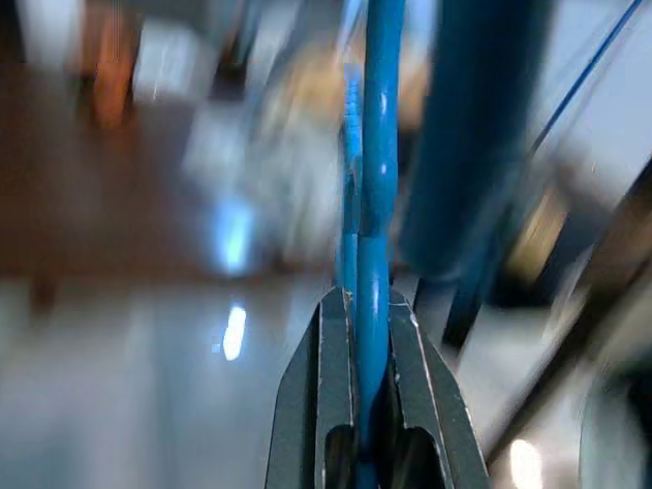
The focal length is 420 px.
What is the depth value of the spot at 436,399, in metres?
0.07 m
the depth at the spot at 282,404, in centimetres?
7 cm
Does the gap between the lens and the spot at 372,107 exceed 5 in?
no
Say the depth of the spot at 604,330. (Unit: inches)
27 in
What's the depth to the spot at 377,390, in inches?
3 in
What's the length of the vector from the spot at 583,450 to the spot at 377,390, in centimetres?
68 cm
